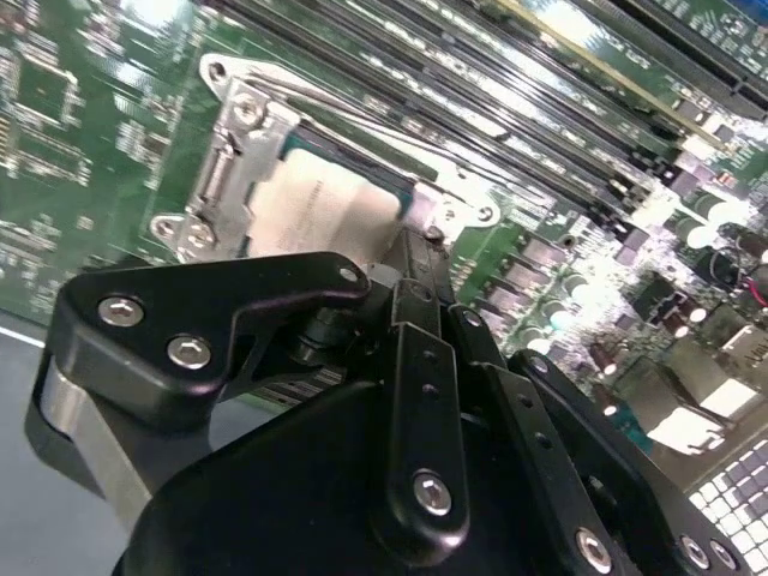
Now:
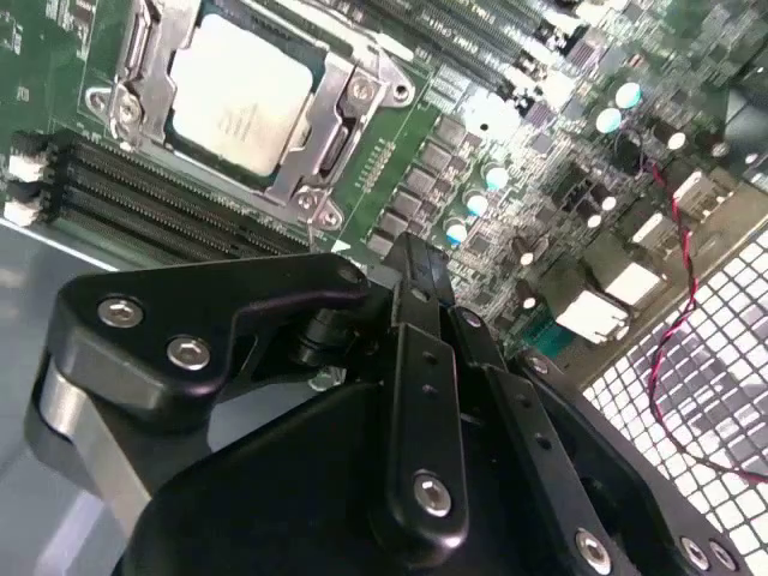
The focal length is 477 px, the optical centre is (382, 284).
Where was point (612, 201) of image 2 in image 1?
[702, 313]
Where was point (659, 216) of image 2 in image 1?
[751, 328]
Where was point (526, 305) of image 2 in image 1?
[606, 412]
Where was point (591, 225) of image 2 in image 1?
[677, 335]
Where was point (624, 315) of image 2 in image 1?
[718, 427]
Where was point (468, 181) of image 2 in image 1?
[549, 294]
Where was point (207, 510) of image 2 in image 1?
on the gripper
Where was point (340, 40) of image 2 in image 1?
[425, 166]
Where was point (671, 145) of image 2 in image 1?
[764, 259]
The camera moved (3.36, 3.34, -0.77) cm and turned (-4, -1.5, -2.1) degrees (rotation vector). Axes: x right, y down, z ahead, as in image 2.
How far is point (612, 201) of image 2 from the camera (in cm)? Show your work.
Same point in image 1: (702, 313)
Lens distortion: small
Without the rotation = (702, 313) rotated by (4, 1.5, 2.1) degrees = (719, 292)
Disparity in x = 719 - 612 = 107 px
Pixels from centre = 719 - 382 = 337 px
Depth = (focal length * move right - pixels from centre * move ahead) / disparity = (477 * 3.36 - 337 * (-0.77)) / 107 = (1602.72 - (-259.49)) / 107 = 1862.21 / 107 = 17.4 cm
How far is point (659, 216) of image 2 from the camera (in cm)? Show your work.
Same point in image 1: (751, 328)
Lens distortion: small
Without the rotation = (751, 328) rotated by (4, 1.5, 2.1) degrees = (768, 309)
Disparity in x = 768 - 659 = 109 px
Pixels from centre = 768 - 382 = 386 px
Depth = (focal length * move right - pixels from centre * move ahead) / disparity = (477 * 3.36 - 386 * (-0.77)) / 109 = (1602.72 - (-297.22)) / 109 = 1899.94 / 109 = 17.4 cm
